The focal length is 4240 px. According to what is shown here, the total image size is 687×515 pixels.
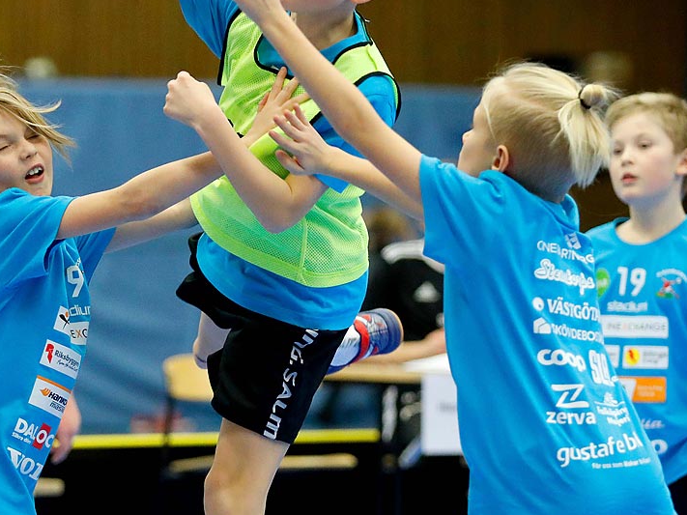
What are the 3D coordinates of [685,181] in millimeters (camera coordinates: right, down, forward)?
(838, -187, 10427)

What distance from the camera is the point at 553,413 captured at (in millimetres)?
7139

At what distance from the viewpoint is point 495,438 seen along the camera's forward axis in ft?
23.5

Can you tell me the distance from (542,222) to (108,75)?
20.5 metres

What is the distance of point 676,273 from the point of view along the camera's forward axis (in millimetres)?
10107

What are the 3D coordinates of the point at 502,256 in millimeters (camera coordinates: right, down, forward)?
(267, -2, 7116)

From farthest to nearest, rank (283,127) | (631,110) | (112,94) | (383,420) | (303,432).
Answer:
(112,94) > (303,432) > (383,420) > (631,110) > (283,127)

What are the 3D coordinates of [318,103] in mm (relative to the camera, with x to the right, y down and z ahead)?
(-42, -256, 7065)

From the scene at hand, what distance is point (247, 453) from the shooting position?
26.4 feet

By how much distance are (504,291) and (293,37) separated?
1.83ft

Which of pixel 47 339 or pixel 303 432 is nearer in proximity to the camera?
pixel 47 339

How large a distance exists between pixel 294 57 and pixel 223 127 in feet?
0.57

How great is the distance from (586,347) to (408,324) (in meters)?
10.7

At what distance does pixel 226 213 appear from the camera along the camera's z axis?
26.0 ft

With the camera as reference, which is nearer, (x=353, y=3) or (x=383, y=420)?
(x=353, y=3)

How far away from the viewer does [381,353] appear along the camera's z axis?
8.73m

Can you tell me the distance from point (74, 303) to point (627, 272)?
9.95ft

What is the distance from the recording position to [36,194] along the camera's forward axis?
7.42 metres

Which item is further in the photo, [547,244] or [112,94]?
[112,94]

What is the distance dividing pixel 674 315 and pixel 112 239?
2.80m

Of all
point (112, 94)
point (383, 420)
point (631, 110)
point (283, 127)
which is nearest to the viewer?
point (283, 127)

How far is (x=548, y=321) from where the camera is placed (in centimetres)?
721

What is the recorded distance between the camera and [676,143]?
32.9ft
